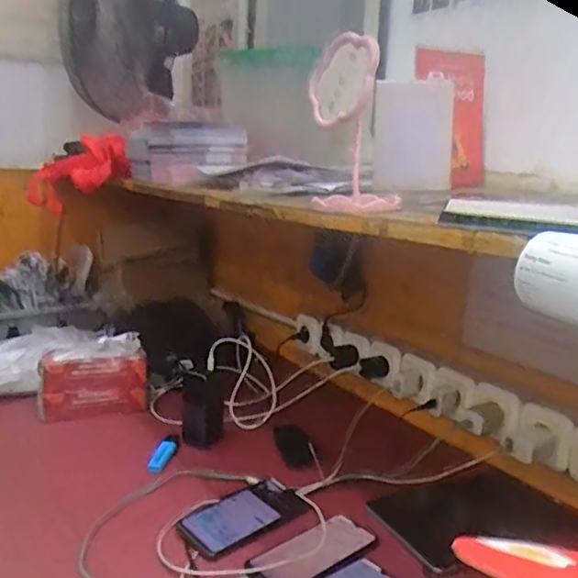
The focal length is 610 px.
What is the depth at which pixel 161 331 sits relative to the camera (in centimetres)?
120.0

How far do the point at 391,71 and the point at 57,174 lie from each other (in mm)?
677

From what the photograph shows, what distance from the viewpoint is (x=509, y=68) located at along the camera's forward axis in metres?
0.930

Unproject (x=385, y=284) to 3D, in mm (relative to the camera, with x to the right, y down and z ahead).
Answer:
(179, -8, 1134)

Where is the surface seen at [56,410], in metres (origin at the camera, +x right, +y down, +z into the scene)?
(-0.396, 0.207, 1.043)

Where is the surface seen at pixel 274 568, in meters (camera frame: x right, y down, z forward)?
(-0.016, 0.320, 0.701)

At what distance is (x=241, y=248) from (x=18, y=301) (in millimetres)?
532

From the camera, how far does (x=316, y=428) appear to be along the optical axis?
1020mm

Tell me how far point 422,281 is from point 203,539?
22.49 inches

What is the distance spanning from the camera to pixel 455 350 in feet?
3.272

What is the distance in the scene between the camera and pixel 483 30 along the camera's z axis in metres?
0.960

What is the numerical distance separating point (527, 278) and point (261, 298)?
3.788 feet

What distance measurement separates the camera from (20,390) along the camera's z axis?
114.2cm

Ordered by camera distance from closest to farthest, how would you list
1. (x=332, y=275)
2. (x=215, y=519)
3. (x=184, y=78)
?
(x=215, y=519) → (x=332, y=275) → (x=184, y=78)

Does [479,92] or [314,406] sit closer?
[479,92]

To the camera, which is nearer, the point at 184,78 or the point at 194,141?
the point at 194,141

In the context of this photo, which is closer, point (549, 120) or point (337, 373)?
point (549, 120)

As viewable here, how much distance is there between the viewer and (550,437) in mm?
843

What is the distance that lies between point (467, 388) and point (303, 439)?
0.278 metres

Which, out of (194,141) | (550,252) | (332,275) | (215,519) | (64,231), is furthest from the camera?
(64,231)

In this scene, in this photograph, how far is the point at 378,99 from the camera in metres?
0.781

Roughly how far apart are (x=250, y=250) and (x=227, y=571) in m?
0.931

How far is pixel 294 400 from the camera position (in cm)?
106.0
